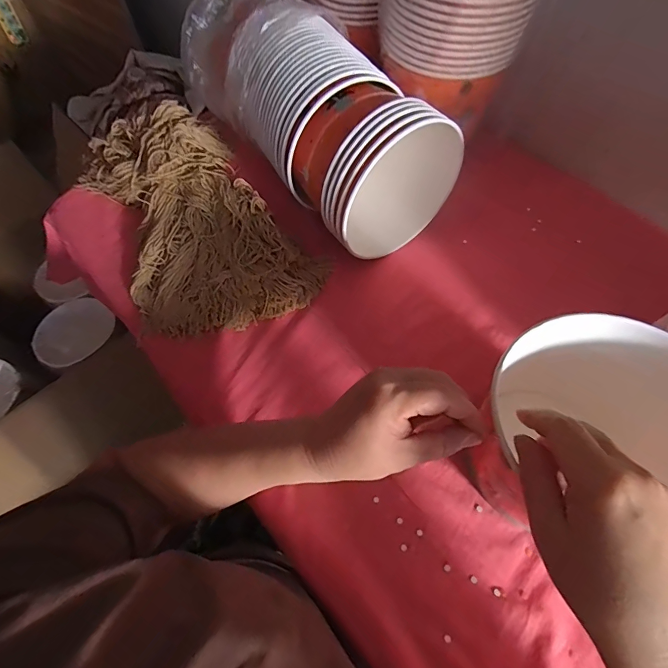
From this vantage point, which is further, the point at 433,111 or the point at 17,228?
the point at 17,228

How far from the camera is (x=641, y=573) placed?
0.181m

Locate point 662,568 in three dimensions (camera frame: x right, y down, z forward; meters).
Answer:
(0.149, 0.106, 0.183)

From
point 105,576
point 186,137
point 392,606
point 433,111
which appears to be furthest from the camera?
point 186,137

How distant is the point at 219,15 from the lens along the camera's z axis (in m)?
0.531

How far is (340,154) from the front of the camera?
0.380 meters

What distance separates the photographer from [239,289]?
1.461ft

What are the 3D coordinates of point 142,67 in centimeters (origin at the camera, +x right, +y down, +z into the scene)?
(-49.3, -68.2, 97.1)

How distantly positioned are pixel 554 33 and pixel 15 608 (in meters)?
0.682

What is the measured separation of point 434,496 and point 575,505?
177 mm

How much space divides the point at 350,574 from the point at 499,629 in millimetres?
124

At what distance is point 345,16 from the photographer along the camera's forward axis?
494mm

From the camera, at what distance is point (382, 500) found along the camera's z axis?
365 millimetres

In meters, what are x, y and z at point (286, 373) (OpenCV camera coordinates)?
(-0.054, 0.043, 0.429)

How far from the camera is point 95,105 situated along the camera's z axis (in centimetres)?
98.8

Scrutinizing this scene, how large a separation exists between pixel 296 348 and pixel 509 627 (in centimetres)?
31.2

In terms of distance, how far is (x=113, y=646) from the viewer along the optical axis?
7.46 inches

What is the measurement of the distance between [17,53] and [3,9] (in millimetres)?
146

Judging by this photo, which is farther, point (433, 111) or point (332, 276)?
point (332, 276)

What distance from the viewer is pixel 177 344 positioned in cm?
43.9

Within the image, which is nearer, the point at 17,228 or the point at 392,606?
the point at 392,606

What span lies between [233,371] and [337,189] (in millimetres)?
224

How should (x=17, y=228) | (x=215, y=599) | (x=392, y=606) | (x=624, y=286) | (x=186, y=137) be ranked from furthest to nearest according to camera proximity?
(x=17, y=228), (x=186, y=137), (x=624, y=286), (x=392, y=606), (x=215, y=599)
